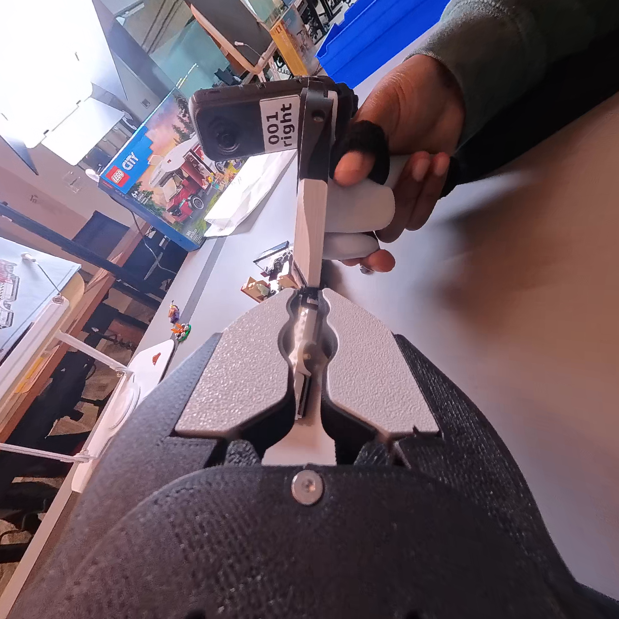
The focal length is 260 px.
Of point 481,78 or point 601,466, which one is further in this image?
point 481,78

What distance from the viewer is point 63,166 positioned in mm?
3749

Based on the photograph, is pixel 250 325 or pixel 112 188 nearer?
pixel 250 325

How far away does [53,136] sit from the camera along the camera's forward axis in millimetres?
537

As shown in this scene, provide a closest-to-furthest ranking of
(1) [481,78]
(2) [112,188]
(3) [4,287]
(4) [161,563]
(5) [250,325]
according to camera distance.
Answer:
(4) [161,563]
(5) [250,325]
(1) [481,78]
(3) [4,287]
(2) [112,188]

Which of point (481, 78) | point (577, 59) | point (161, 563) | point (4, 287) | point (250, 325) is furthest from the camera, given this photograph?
point (4, 287)

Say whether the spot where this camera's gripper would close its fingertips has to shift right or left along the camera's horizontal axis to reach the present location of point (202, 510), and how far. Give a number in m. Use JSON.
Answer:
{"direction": "left", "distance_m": 0.019}

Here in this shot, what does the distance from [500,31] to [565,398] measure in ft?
0.704

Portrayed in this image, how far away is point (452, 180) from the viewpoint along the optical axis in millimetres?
185

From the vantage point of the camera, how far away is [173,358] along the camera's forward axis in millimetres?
415

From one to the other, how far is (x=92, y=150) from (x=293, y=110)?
636 millimetres

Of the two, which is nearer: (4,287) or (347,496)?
(347,496)

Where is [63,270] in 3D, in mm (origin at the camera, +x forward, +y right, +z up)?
(385, -365, 57)

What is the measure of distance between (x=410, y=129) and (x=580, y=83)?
0.139m

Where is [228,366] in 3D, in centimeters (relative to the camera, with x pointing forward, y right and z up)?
(8.1, -2.5, -1.8)

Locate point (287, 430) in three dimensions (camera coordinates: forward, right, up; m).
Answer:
(0.077, -0.007, -0.036)

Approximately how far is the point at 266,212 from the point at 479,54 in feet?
1.225

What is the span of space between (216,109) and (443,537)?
0.242 metres

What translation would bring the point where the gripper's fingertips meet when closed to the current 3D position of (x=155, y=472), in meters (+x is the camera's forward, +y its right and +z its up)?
(-0.089, -0.032, -0.044)

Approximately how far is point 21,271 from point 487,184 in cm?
56.2

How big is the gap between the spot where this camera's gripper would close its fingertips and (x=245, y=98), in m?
0.152

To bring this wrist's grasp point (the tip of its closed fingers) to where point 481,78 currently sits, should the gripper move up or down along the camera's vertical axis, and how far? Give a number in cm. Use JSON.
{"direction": "up", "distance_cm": 13.9}

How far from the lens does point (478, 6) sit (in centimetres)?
16.0

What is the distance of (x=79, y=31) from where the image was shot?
1.567 feet

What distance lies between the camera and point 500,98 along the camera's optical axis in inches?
7.03

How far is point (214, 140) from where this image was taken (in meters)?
0.198

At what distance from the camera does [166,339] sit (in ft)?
1.561
